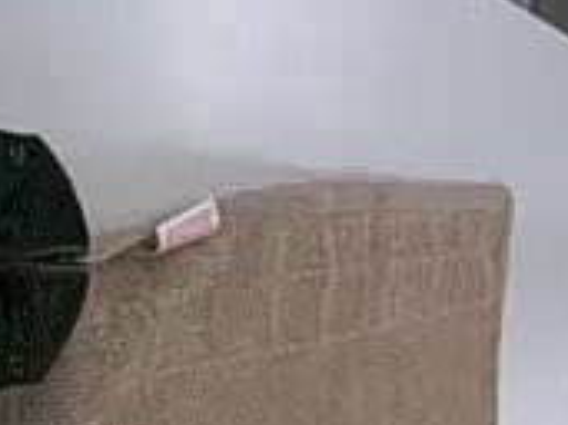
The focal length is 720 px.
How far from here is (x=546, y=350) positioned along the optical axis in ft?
1.673

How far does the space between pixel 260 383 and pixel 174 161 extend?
0.094 metres

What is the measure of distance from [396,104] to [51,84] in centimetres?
18.6

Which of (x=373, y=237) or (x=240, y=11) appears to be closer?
(x=240, y=11)

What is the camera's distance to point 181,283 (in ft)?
0.843

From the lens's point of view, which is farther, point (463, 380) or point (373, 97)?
point (463, 380)

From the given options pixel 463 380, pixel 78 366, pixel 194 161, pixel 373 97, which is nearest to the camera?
pixel 78 366

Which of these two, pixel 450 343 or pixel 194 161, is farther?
pixel 450 343

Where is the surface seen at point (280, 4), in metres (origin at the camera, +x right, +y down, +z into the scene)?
(-0.001, -0.086, 0.305)

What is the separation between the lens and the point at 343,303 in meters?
0.322

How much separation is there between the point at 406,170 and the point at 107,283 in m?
0.187

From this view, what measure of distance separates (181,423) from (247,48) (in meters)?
0.147

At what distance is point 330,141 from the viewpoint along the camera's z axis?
1.078 feet

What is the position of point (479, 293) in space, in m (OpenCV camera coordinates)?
(0.115, 0.048, 0.415)

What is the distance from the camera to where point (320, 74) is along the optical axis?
0.323 metres

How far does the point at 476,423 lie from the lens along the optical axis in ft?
1.367

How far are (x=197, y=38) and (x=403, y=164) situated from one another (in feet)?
0.462

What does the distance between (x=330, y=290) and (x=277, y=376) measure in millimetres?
46

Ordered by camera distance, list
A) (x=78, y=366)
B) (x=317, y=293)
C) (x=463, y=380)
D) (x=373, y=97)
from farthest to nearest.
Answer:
1. (x=463, y=380)
2. (x=373, y=97)
3. (x=317, y=293)
4. (x=78, y=366)

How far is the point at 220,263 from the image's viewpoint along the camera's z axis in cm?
27.0

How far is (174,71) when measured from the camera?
10.48 inches

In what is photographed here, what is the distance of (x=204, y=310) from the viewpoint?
26.4 centimetres

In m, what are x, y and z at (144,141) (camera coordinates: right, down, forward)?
(-0.048, -0.025, 0.258)
